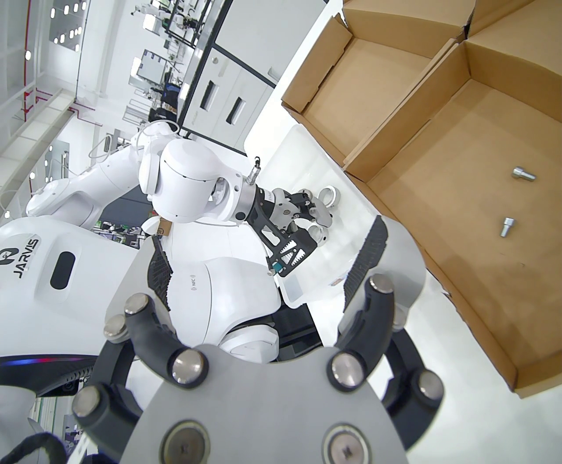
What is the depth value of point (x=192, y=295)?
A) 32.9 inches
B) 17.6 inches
B
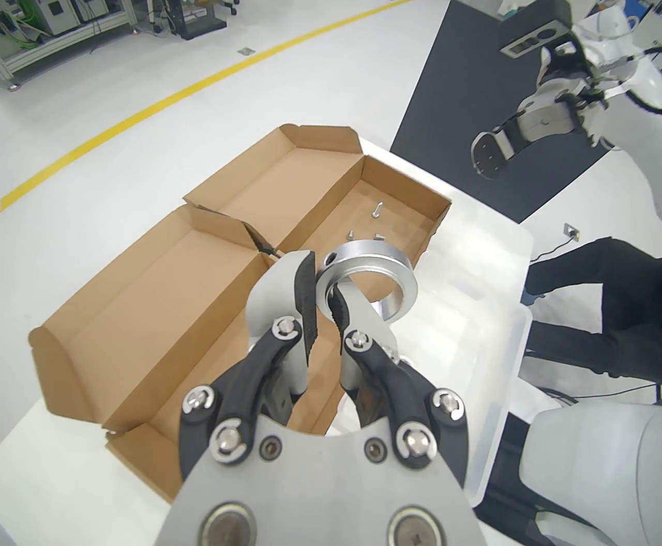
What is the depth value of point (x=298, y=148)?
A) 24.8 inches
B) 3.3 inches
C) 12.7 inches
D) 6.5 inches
A
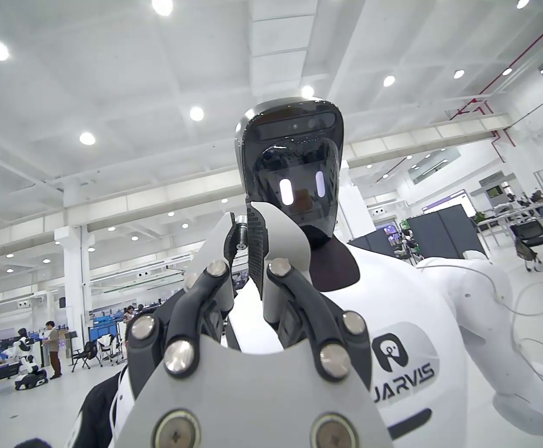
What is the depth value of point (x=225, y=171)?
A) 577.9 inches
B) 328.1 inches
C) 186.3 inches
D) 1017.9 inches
C
